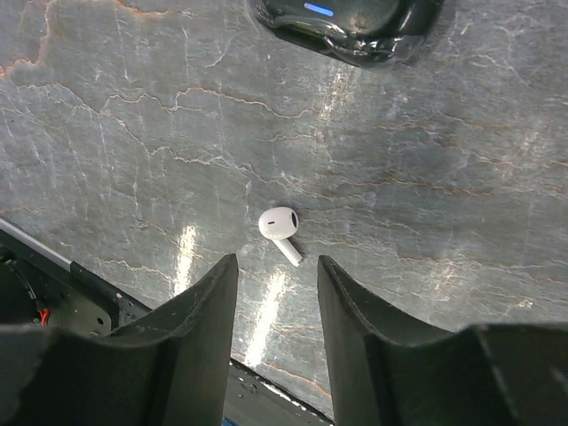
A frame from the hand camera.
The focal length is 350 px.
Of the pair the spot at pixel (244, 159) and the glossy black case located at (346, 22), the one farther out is the spot at pixel (244, 159).
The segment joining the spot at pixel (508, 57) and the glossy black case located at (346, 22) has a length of 55 mm.
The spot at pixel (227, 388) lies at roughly 236 mm from the camera.
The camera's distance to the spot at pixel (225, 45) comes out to 150 mm.
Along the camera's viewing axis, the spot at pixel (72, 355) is 36 mm out.
